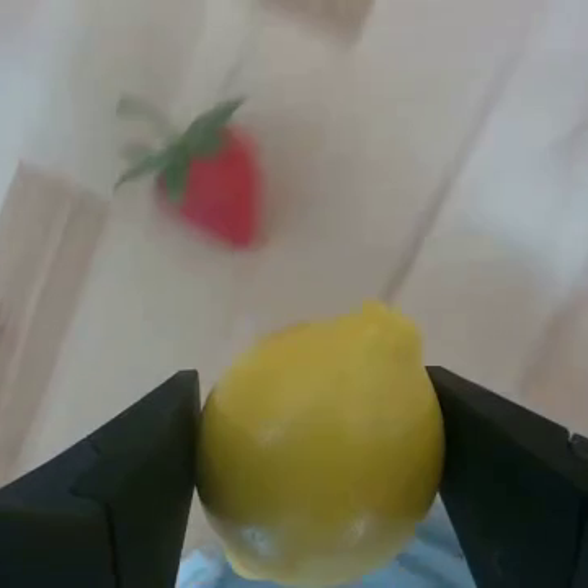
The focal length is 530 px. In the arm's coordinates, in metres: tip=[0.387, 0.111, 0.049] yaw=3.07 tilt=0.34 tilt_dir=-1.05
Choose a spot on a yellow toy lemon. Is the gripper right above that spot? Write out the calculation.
Yellow toy lemon: pixel (322, 440)
Spot straight below the gripper: (311, 385)
Gap right in the image ≈ 0.004 m
Gap up in the image ≈ -0.002 m
Image right, in the arm's axes = (cos(yaw), sin(yaw)) = (cos(3.07), sin(3.07)) = (-0.997, 0.072)
Image up, in the arm's axes = (-sin(yaw), cos(yaw)) = (-0.072, -0.997)
Move = gap right × image right + gap up × image up = 0.004 × (-0.997, 0.072) + (-0.002) × (-0.072, -0.997) = (-0.004, 0.002) m
Goal = tip + move = (0.387, 0.111) + (-0.004, 0.002) = (0.383, 0.113) m
Length of the move = √((-0.004)² + 0.002²) = 0.004 m
Lined up (within 0.02 m)? 0.004 < 0.02, so yes
